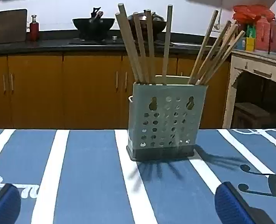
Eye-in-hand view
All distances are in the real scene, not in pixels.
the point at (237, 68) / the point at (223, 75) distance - 16.3 centimetres
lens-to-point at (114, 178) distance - 36.8 centimetres
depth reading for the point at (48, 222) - 25.7 centimetres
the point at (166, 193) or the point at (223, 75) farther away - The point at (223, 75)
